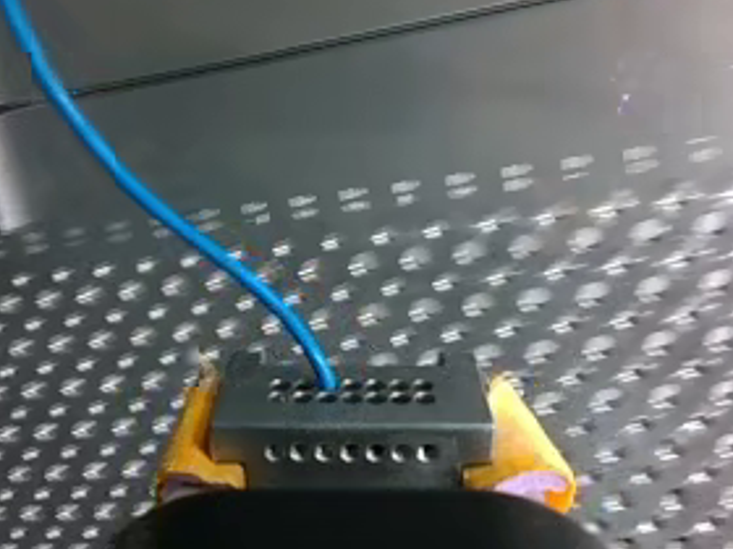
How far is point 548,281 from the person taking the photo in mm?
283

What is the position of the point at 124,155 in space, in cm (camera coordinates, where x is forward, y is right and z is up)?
(30.9, -9.5, 4.7)

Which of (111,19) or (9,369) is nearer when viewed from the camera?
(111,19)

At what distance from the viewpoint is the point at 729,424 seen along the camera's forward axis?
0.281 metres

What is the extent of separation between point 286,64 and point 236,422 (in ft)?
0.654

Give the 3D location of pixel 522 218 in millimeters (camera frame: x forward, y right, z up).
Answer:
(280, 55, 20)

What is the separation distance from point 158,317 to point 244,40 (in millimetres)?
116

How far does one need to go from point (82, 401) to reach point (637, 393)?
22.8cm

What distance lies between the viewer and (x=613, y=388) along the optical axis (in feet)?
0.942

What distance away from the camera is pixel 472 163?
280mm

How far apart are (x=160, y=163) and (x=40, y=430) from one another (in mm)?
139

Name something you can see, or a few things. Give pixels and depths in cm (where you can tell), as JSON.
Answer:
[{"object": "dark grey rectangular connector", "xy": [352, 422], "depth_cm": 11.2}, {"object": "thin blue cable", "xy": [158, 210]}]

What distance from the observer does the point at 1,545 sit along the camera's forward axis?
0.369 meters

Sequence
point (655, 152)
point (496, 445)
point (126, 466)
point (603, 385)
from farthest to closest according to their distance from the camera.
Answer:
point (126, 466) → point (603, 385) → point (655, 152) → point (496, 445)

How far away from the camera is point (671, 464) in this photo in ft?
0.947

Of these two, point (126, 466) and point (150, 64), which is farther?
point (126, 466)

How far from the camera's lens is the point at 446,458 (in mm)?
113

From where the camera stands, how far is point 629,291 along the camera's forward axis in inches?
10.95
